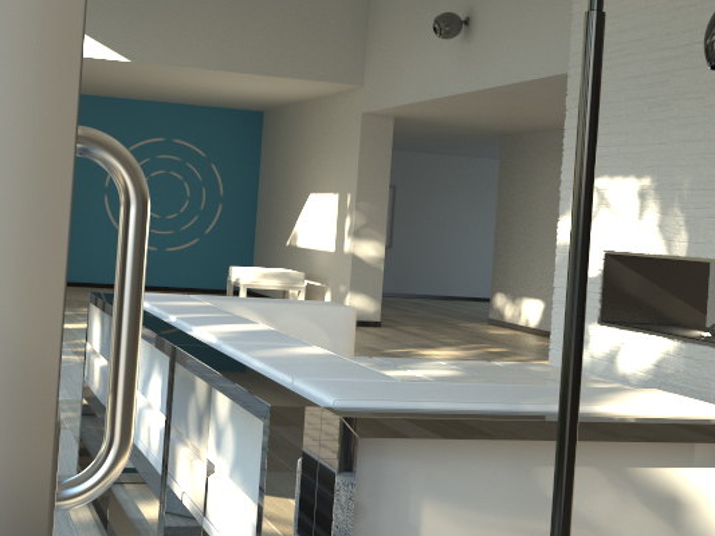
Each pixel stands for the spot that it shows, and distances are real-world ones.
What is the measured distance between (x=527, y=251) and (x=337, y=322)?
7998mm

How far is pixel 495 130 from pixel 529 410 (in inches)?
394

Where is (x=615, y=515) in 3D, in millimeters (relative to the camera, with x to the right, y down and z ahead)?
(430, 413, 2048)

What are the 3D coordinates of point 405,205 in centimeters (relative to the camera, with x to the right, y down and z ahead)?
(64, -83, 1590)

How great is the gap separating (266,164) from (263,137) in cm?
39

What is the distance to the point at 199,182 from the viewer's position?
13.8 meters

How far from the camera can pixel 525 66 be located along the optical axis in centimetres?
790

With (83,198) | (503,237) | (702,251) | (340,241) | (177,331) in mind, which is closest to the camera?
(177,331)

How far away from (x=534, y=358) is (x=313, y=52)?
3448 millimetres

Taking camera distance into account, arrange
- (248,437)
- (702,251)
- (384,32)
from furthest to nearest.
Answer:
(384,32), (702,251), (248,437)

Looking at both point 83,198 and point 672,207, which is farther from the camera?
point 83,198

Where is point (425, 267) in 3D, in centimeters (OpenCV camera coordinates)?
(91, -1, 1605)

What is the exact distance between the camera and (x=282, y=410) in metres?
1.84

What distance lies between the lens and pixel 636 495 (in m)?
2.06

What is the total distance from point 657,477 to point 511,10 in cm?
642

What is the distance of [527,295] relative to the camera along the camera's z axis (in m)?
11.7

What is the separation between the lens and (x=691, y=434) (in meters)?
1.99

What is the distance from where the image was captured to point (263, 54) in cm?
1048

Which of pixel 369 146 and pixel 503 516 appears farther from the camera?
pixel 369 146

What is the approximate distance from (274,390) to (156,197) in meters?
11.9

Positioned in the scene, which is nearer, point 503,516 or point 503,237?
point 503,516

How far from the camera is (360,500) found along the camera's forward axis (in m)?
1.89

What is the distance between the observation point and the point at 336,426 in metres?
1.79
